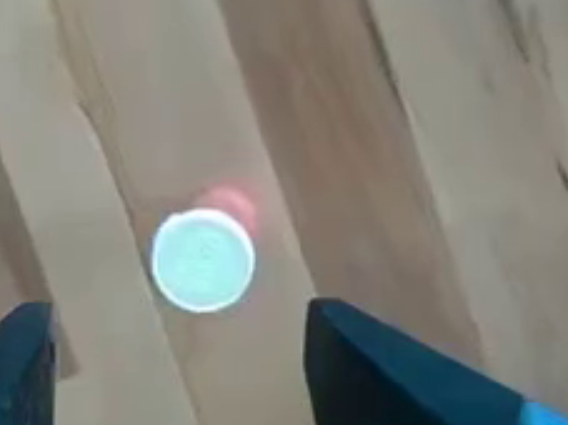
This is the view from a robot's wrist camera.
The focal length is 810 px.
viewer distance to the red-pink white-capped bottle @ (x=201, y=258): 0.215 m
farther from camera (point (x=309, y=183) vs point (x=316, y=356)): point (x=309, y=183)
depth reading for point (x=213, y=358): 0.292 m
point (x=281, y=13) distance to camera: 0.267 m
